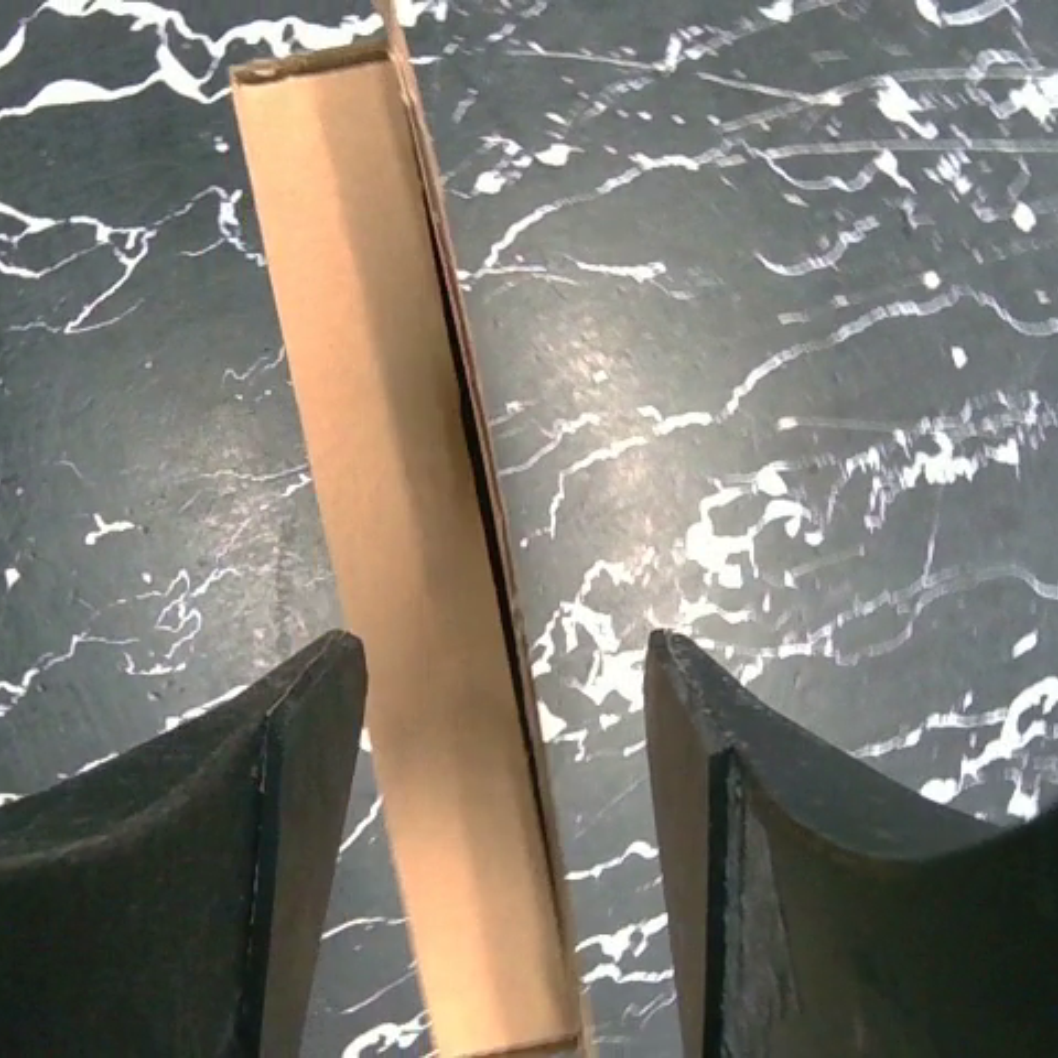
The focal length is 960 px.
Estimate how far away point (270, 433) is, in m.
0.30
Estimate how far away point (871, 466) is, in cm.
31.8
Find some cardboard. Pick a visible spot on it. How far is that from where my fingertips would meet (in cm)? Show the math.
Where the fingertips would meet: pixel (497, 652), depth ≈ 14.9 cm
Cardboard: pixel (329, 111), depth ≈ 16.7 cm
Ahead = object depth - fingertip depth = 16.7 - 14.9 = 1.8 cm
Right of the fingertips ≈ -3.1 cm
Down from the fingertips ≈ -9.3 cm
Distance = √(ahead² + right² + down²) = √(1.8² + (-3.1)² + (-9.3)²) = 10.0 cm
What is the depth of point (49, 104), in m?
0.29
